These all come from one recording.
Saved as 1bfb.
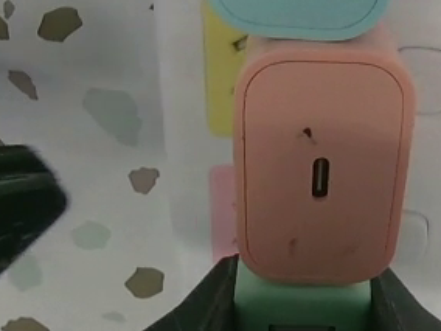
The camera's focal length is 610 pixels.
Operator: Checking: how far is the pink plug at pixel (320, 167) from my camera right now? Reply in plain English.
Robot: It's 95 millimeters away.
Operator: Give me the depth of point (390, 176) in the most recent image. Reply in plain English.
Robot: Close to 94 millimeters.
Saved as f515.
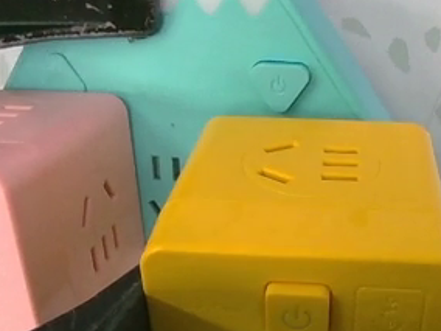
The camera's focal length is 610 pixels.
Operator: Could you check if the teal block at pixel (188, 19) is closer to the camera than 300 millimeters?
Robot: yes
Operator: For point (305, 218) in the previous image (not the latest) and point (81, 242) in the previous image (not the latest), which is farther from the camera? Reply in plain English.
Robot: Point (81, 242) in the previous image (not the latest) is more distant.
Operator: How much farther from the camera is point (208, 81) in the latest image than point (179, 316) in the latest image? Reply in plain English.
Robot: That's about 56 millimeters.
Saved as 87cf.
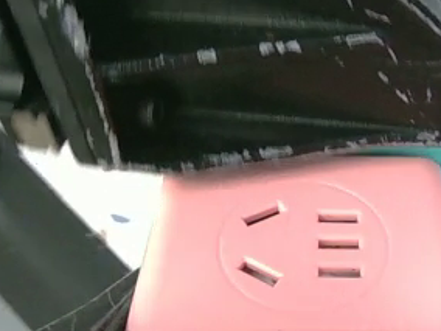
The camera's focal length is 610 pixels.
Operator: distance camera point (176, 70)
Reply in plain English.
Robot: Roughly 107 millimeters from the viewpoint.
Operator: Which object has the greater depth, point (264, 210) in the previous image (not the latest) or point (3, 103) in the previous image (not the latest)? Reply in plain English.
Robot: Point (3, 103) in the previous image (not the latest), by depth.
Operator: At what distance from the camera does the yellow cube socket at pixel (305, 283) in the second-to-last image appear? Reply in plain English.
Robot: Somewhere near 107 millimeters.
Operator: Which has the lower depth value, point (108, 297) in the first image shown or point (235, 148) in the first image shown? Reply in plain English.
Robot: That would be point (235, 148) in the first image shown.
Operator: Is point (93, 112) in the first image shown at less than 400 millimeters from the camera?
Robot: yes
